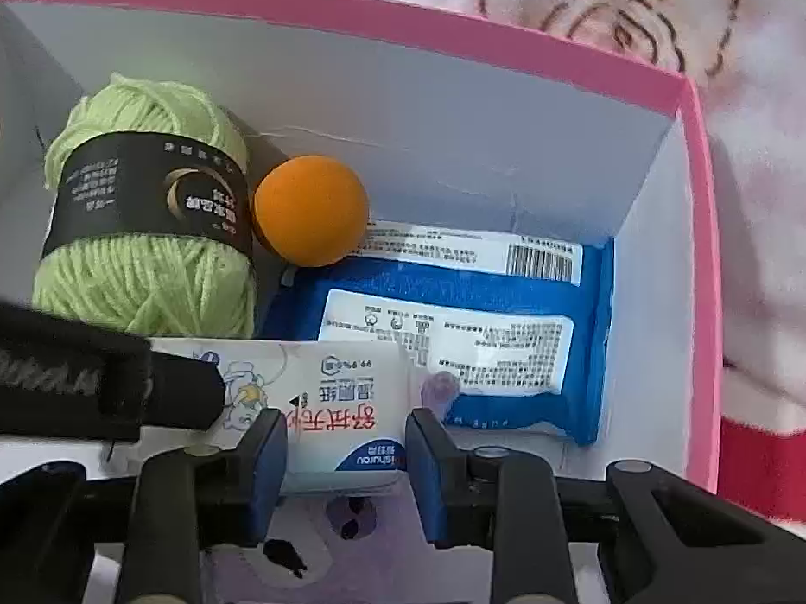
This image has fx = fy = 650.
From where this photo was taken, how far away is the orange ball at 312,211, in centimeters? ~19.6 centimeters.
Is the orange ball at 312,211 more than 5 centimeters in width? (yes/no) No.
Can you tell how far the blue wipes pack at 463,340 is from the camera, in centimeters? ~19.5 centimeters.
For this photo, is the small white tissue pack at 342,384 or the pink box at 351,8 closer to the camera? The small white tissue pack.
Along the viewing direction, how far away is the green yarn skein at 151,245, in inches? ~6.6 inches.
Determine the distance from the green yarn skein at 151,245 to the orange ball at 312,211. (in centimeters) ~5.2 centimeters.
